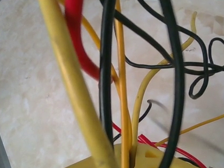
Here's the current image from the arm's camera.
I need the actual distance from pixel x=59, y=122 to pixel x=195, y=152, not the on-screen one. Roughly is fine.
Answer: 0.16 m
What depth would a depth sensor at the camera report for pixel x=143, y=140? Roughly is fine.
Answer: 0.19 m
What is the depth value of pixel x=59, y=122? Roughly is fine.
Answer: 0.26 m
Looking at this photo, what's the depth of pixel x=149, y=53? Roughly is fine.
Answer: 0.23 m
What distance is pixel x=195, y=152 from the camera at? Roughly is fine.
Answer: 0.17 m
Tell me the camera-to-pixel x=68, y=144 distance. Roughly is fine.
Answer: 0.24 m
